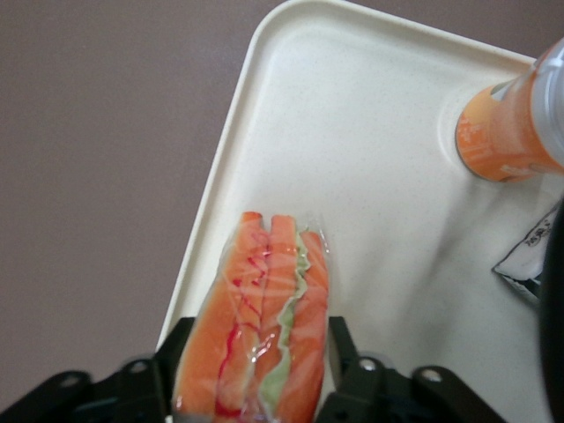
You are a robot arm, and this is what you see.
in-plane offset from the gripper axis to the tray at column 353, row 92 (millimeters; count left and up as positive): -46, 113
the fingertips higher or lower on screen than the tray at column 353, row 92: lower
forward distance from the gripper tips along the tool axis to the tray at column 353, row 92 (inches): 1.7
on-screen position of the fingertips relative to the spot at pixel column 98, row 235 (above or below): below
